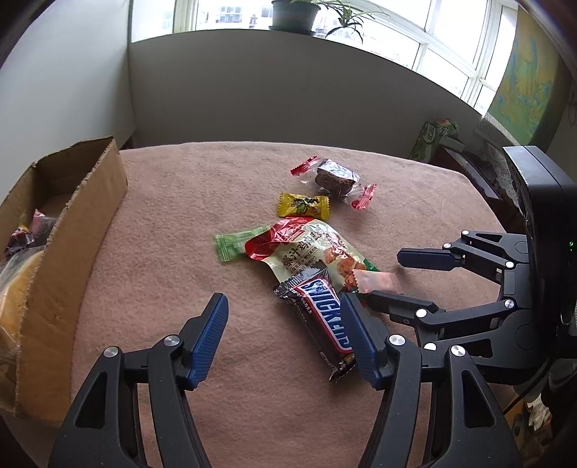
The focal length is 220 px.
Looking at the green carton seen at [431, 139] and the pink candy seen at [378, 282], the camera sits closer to the pink candy.
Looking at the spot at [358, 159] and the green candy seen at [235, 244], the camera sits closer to the green candy seen at [235, 244].
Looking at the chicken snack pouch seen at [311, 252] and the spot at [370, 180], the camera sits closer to the chicken snack pouch seen at [311, 252].
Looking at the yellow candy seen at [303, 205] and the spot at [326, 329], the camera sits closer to the spot at [326, 329].
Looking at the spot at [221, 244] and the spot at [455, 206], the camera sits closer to the spot at [221, 244].
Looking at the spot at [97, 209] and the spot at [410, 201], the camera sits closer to the spot at [97, 209].
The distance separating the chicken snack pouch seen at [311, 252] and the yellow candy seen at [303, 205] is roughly 5.9 centimeters.
